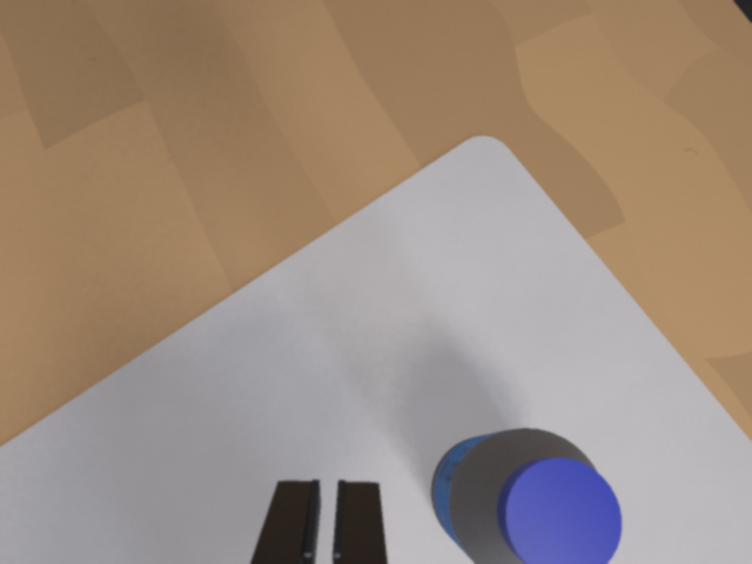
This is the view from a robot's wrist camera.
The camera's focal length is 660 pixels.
Input: Measure the gap from the fingertips to the bottle seen at (x=525, y=501). No need to be exact. Write numbers in words.
Output: six centimetres
Input: Would a 22 centimetres advance of the TCP along its approach vector fall short of point (x=173, y=482)? Answer yes or no.
Output: no
Input: What's the sideways correction so the jaws line up with point (x=173, y=482)? No need to be exact. Write numbers in words.
Output: left: eight centimetres
Input: Estimate the camera's range to point (x=731, y=363). No need to be exact. Write numbers in words.
Output: thirty centimetres
Input: What direction, left or right, puts the gripper in line with point (x=731, y=363)?
Output: right
Input: If the hand keeps moving straight where it points, how far until the fingertips are level with point (x=636, y=504)? No need to be exact. Write numbers in words.
Output: ten centimetres
Input: Give the lateral move that would center the gripper on point (x=636, y=504). No need to be exact. Write numbers in words.
Output: right: twelve centimetres
